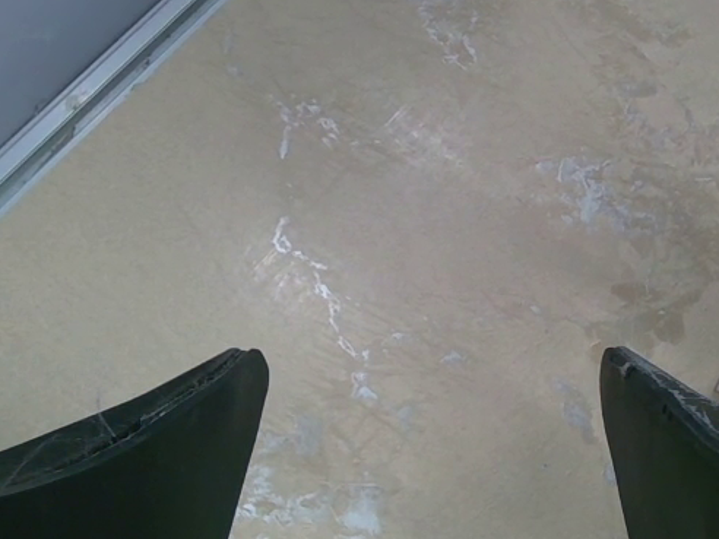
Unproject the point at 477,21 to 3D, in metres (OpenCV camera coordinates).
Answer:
(0.067, -0.141, 0.348)

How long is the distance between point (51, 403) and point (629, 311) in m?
0.294

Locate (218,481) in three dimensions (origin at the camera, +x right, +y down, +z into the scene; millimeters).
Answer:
(-26, 40, 126)

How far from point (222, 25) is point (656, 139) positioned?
249 millimetres

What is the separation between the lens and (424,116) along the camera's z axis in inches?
13.44

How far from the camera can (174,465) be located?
0.351 feet

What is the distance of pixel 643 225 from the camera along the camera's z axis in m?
0.333

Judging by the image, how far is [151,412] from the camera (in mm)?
106

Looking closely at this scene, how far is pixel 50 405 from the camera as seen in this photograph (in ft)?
1.068

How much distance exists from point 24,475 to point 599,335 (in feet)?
0.979

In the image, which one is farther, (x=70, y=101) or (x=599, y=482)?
(x=70, y=101)

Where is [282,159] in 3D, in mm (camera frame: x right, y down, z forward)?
(-38, -58, 339)

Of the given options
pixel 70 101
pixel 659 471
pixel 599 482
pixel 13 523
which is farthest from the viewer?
pixel 70 101

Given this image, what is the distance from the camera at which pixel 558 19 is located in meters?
0.348

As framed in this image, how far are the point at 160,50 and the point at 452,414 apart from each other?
251 mm

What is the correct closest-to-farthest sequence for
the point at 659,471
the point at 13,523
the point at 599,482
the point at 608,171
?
1. the point at 13,523
2. the point at 659,471
3. the point at 599,482
4. the point at 608,171

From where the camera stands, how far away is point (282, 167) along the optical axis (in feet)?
1.110

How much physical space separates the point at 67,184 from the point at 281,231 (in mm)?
107

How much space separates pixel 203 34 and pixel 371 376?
0.661ft

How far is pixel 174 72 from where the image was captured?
13.59 inches

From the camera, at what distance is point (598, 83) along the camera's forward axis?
343 millimetres

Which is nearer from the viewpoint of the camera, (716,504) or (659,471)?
(716,504)
